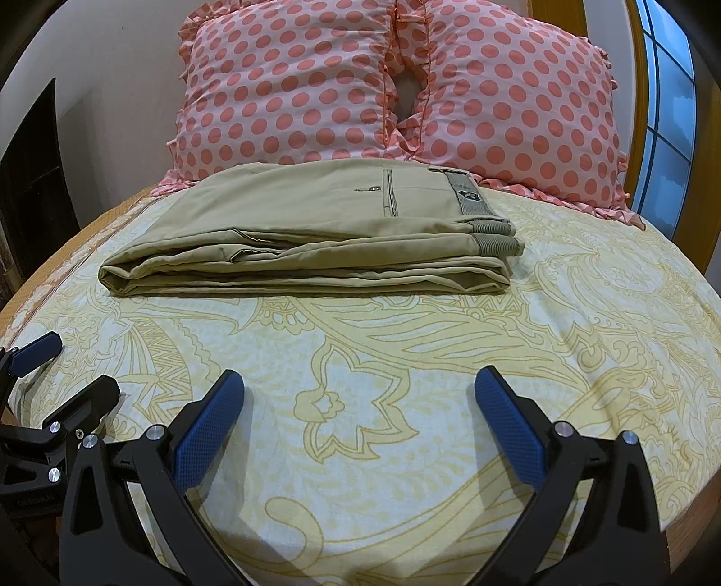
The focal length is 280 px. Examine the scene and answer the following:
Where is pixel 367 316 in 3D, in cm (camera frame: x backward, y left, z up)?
(-14.7, -0.4, -1.2)

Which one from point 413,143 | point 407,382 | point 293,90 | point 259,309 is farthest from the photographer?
point 413,143

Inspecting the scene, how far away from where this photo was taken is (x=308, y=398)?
10.8cm

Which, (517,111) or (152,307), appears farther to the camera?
(517,111)

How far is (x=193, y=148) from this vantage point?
0.386 m

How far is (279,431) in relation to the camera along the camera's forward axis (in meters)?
0.095

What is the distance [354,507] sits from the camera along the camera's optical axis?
7.2 cm

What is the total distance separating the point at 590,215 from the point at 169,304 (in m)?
0.537

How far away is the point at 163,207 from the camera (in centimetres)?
33.6

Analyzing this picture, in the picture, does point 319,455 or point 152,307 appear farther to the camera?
point 152,307

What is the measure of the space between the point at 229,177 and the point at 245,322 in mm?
249

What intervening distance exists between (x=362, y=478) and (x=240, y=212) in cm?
23.7

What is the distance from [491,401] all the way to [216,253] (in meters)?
0.164

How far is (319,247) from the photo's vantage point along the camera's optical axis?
15.6cm

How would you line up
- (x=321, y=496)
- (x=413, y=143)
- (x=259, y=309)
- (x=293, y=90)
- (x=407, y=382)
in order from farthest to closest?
(x=413, y=143) → (x=293, y=90) → (x=259, y=309) → (x=407, y=382) → (x=321, y=496)

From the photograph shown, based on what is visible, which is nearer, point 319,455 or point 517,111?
point 319,455

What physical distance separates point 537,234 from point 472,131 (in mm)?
205

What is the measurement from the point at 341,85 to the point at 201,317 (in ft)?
1.306

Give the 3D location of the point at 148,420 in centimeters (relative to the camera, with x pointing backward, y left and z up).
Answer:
(-9.0, 9.7, -5.8)

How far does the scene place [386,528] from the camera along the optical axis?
2.58 inches

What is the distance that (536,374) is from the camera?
0.364ft

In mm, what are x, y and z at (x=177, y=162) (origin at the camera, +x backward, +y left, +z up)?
(-424, 370, 266)

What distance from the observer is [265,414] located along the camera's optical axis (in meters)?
0.101
